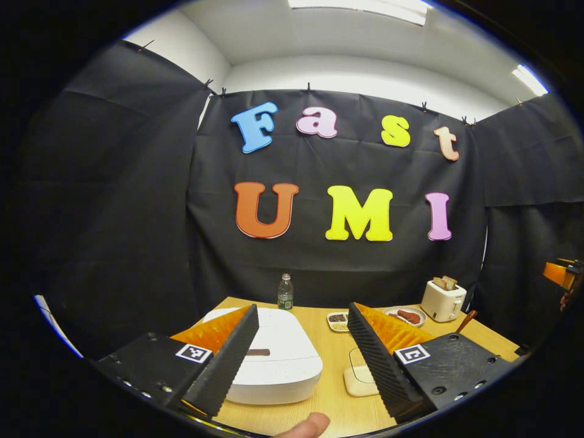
[request] Find which of the white toaster near (443, 299) and the point at (468, 281) lies farther from the camera. Format: JSON
[reply] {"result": "point at (468, 281)"}
[request] The point at (423, 163) is further than the bottle near (285, 292) by how much? [millimeters] A rough figure will do. Format: JSON
[reply] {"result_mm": 155}
[request] Which is nearer in depth, the small dish near (339, 320) or the point at (230, 167)? Format: JSON
[reply] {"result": "small dish near (339, 320)"}
[request] The point at (163, 181) and the plate near (406, 316): which of them is farther from the lens? Format: JSON
[reply] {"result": "point at (163, 181)"}
[request] Give me the range from the camera to the point at (443, 143). [millimeters] A rough figure will do. Format: JSON
[reply] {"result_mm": 799}
